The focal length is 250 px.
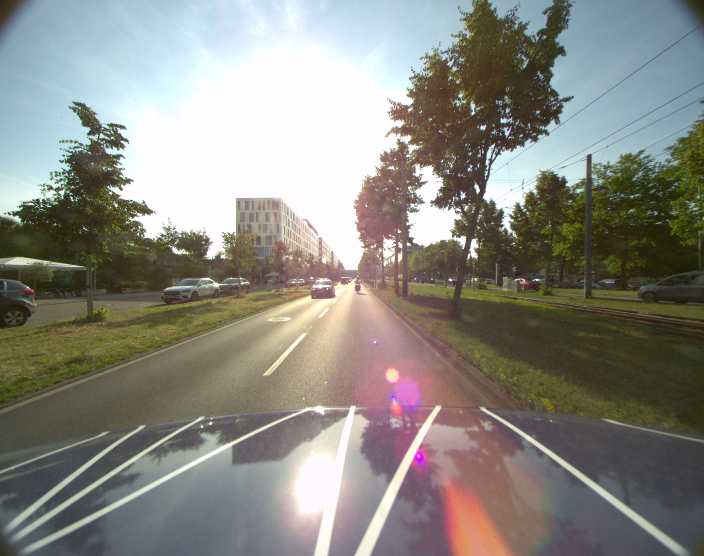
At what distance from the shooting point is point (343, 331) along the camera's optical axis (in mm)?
7874

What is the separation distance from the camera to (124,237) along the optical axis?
9234 mm

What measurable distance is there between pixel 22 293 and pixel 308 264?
31200 millimetres

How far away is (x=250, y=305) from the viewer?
14673 millimetres

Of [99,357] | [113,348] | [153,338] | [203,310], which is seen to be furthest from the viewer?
[203,310]

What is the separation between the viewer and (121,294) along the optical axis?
23.6 m

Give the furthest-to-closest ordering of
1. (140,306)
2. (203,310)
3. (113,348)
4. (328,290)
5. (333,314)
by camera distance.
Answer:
(328,290) > (140,306) > (203,310) > (333,314) > (113,348)

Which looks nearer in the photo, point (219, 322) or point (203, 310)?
point (219, 322)

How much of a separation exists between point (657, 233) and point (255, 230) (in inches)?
3053

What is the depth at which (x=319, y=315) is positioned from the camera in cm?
1126

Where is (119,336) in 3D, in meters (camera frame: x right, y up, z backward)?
(-6.65, -1.67, -7.22)

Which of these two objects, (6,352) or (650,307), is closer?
(6,352)

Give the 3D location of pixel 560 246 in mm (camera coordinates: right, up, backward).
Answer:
(24902, 3705, -30017)

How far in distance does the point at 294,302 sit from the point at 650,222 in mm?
33629

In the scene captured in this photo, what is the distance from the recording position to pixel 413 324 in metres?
7.87

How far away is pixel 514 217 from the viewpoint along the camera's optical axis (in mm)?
20065

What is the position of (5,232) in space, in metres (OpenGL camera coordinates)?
(-33.31, 4.36, -24.42)

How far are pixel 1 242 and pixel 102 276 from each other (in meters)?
7.59

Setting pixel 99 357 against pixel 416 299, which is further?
pixel 416 299

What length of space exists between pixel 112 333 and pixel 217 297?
475 inches

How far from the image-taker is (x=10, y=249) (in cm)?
2441

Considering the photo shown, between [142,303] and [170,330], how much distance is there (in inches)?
508

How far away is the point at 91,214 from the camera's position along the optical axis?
7.76 m
